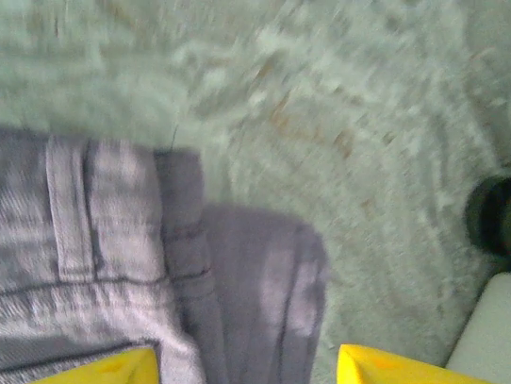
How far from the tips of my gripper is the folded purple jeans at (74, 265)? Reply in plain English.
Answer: roughly 8.6 cm
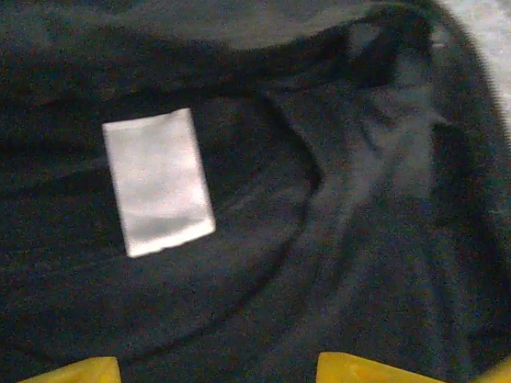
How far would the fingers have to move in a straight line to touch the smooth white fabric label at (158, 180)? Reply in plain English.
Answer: 7.7 cm in a straight line.
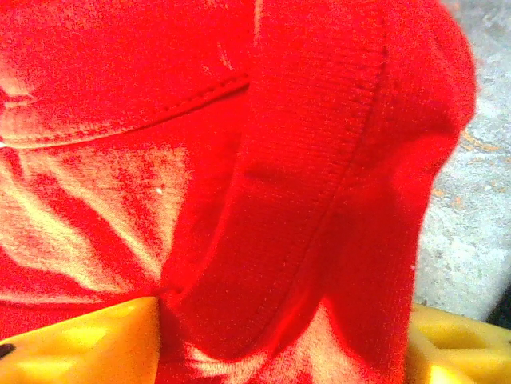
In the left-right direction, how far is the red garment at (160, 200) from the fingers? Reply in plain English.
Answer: That's 2.7 cm left.
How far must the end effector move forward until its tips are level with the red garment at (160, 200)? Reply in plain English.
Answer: That'd be 0.7 cm.
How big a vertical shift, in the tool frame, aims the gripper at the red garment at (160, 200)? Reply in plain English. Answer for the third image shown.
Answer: It's 3.4 cm up.
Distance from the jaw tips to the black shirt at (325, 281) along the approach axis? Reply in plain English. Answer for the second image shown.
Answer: Close to 8.8 cm.
